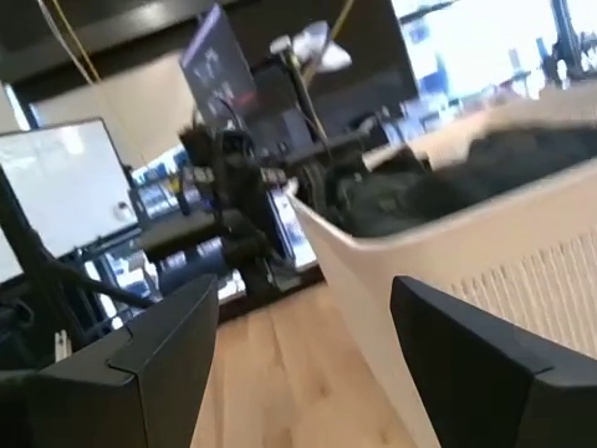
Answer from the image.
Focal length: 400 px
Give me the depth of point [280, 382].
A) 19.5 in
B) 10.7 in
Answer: A) 19.5 in
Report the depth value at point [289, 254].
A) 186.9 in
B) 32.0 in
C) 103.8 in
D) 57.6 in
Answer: B) 32.0 in
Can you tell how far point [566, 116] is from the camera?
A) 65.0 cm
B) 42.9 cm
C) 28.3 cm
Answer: B) 42.9 cm
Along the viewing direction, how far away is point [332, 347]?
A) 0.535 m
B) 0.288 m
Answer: A) 0.535 m
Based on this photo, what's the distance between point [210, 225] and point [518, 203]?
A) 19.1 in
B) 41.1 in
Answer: B) 41.1 in
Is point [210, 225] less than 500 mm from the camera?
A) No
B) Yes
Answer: A) No
